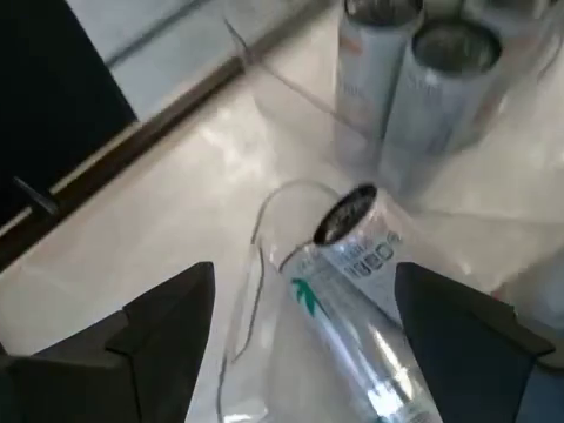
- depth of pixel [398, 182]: 0.34m
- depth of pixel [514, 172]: 0.36m
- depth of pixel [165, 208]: 0.38m
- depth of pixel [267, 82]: 0.44m
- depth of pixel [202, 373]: 0.30m
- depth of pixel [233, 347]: 0.31m
